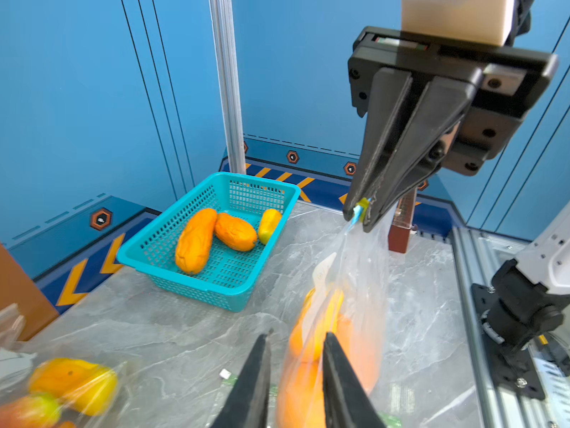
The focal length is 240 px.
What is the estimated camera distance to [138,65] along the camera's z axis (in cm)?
51.6

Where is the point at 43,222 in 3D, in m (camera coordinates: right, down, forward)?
(-0.413, 0.013, 0.437)

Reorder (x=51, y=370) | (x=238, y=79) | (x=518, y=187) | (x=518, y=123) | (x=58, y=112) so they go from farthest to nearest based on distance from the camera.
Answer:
(x=238, y=79), (x=518, y=187), (x=58, y=112), (x=51, y=370), (x=518, y=123)

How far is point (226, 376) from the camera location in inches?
15.06

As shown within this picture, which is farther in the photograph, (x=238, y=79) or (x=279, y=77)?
(x=238, y=79)

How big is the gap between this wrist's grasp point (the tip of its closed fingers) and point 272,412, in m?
0.318

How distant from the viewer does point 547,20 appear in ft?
1.370

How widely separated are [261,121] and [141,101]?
1.127ft

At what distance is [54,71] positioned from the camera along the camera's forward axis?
1.317ft

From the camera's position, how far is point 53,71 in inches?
15.76

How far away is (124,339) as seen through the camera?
1.434 feet

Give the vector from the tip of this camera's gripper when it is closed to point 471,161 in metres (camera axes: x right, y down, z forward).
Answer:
(0.113, -0.080, 0.048)

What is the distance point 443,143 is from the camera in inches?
5.39

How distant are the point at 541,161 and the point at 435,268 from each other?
0.336 metres

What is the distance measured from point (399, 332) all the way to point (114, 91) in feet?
2.294

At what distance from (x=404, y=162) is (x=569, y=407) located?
52.3cm

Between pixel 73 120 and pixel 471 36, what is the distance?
572 mm

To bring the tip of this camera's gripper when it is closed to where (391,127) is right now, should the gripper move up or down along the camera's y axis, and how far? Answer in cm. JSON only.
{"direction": "up", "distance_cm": 9.5}

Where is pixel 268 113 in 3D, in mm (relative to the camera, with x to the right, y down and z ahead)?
(-51, -298, 760)

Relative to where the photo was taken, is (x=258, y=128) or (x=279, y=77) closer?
(x=279, y=77)

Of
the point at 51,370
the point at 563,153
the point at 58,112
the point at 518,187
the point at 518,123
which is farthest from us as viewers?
the point at 518,187

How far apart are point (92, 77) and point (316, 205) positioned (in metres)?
0.589

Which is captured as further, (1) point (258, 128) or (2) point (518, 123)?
(1) point (258, 128)

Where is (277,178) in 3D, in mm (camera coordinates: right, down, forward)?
(-24, -123, 870)

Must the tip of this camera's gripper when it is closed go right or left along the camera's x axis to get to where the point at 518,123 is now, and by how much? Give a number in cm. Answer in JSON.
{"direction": "right", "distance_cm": 11.5}

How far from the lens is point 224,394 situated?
0.368 metres

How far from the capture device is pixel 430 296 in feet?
1.622
